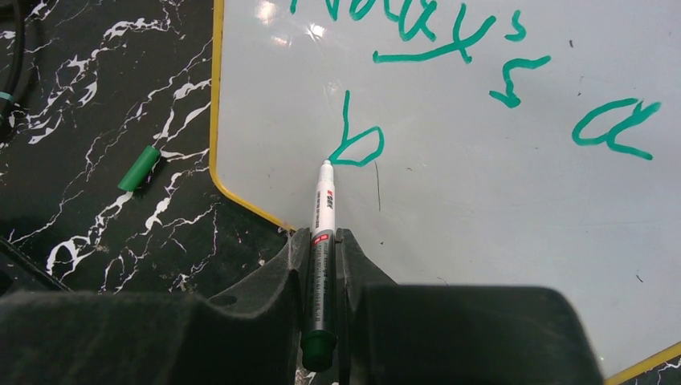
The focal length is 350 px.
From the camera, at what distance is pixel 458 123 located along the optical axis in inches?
6.50

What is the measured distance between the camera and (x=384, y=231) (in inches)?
8.69

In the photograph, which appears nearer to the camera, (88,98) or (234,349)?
(234,349)

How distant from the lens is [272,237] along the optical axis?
27.7 cm

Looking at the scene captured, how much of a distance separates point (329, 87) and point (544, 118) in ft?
0.336

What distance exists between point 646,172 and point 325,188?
0.138 metres

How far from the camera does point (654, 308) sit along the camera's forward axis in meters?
0.173

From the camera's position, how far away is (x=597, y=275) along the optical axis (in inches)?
6.93

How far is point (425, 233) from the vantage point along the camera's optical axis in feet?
0.682

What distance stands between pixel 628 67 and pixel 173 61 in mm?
347

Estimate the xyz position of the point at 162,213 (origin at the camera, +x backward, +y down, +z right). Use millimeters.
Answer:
(-284, 14, -146)

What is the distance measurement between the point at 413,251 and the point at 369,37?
12.8cm

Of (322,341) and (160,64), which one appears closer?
(322,341)

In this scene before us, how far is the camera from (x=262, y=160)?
0.232m

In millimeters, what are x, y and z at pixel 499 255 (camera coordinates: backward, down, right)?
(-194, 33, 89)

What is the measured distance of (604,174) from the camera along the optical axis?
0.150 metres

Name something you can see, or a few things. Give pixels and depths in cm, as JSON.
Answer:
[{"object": "green marker", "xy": [323, 201], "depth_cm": 16.3}]

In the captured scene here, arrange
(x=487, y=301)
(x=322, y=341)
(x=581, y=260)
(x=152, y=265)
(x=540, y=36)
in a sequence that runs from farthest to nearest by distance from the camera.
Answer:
(x=152, y=265) > (x=581, y=260) > (x=540, y=36) > (x=322, y=341) > (x=487, y=301)
